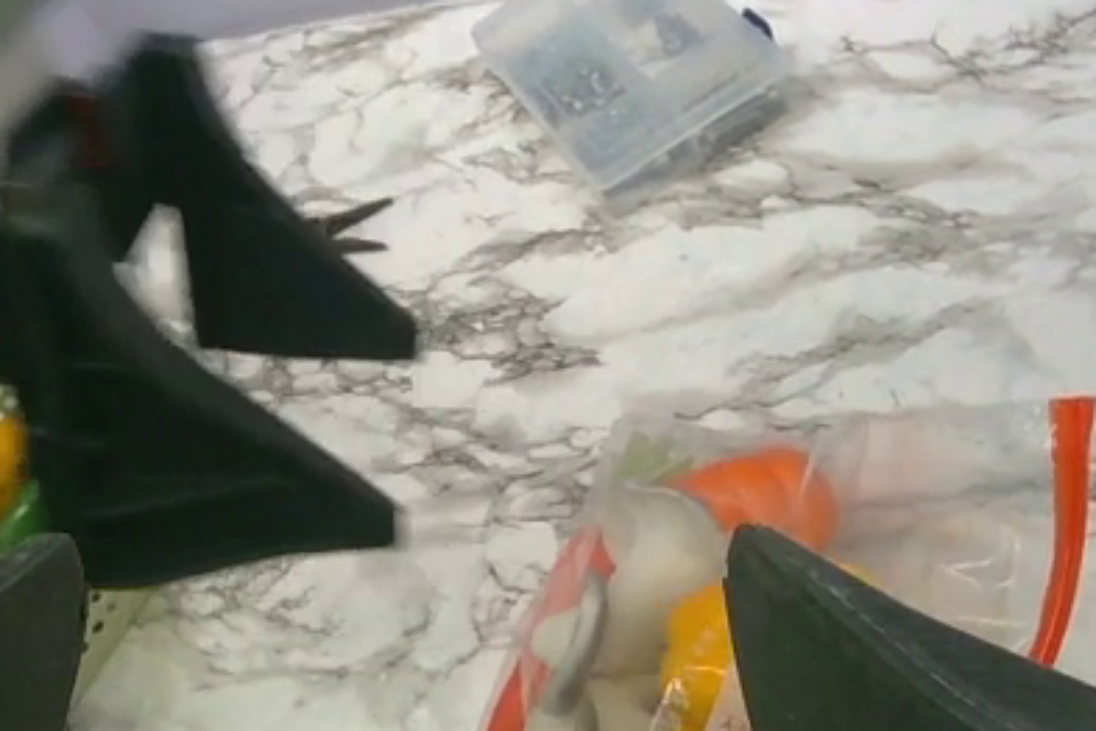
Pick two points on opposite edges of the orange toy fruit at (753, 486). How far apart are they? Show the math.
True size ≈ 6.4 cm
Endpoints: (690, 472), (837, 506)
Size in pixels = √((837 − 690)² + (506 − 472)²) = 151 px
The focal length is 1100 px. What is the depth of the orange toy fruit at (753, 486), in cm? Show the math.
Depth = focal length × true size ÷ size in pixels = 1100 × 6.4 ÷ 151 = 46.6 cm
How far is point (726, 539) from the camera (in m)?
0.439
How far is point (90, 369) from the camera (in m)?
0.244
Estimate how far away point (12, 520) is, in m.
0.723
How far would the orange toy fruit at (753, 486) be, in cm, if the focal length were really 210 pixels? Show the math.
Depth = focal length × true size ÷ size in pixels = 210 × 6.4 ÷ 151 = 8.9 cm
